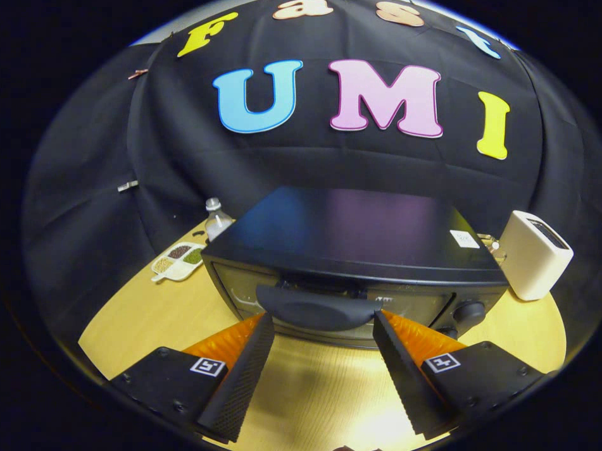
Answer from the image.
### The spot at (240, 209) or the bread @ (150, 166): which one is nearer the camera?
not visible

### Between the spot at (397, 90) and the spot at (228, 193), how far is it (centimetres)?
73.6 centimeters

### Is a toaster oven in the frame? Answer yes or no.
yes

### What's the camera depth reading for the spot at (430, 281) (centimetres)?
13.5 centimeters

